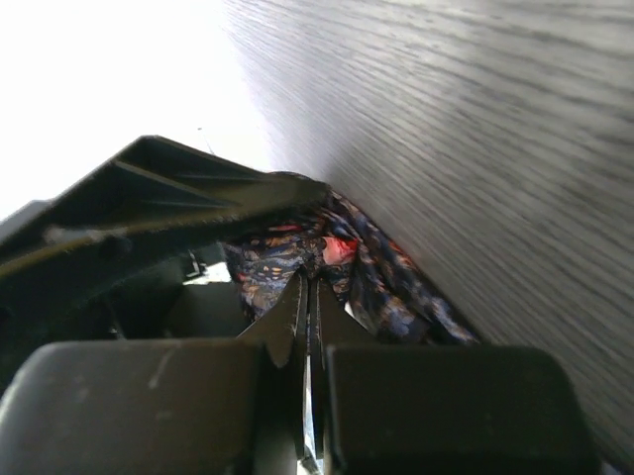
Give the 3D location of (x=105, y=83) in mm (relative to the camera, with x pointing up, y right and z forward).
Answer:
(265, -367, 662)

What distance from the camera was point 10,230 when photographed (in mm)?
107

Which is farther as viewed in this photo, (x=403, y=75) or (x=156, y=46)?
(x=156, y=46)

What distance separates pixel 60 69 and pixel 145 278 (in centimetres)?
63.9

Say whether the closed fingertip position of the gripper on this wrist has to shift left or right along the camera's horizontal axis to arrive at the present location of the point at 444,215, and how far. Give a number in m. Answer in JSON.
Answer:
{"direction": "right", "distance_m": 0.032}

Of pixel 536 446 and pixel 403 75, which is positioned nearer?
pixel 536 446

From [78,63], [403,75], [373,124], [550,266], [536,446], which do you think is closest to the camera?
[536,446]

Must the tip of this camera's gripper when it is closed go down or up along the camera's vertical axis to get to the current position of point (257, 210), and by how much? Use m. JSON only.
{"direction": "up", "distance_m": 0.028}

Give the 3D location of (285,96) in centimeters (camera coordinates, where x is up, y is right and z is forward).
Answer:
(6.3, -1.5, 17.3)

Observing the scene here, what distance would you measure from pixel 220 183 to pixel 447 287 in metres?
0.099

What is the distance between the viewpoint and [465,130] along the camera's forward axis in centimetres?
7.5

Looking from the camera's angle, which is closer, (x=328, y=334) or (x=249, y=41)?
(x=328, y=334)

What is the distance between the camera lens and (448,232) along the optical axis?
9.2cm

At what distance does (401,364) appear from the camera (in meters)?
0.035

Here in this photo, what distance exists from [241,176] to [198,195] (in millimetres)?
22

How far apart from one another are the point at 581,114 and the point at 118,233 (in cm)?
11.6

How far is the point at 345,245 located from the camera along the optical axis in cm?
13.9

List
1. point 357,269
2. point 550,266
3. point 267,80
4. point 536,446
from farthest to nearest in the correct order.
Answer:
point 267,80, point 357,269, point 550,266, point 536,446

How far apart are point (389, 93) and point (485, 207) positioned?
0.038m

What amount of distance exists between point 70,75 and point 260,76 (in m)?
0.603

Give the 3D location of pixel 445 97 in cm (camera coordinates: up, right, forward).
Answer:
(2.8, 2.5, 7.8)

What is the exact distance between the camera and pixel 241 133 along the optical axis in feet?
1.037

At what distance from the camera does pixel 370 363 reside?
1.54 inches

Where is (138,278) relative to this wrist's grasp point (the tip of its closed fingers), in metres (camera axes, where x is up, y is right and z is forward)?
(0.000, -0.075, 0.018)

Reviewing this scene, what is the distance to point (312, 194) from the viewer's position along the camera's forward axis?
0.151 metres

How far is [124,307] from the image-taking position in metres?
0.159

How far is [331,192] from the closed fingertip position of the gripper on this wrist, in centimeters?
3.7
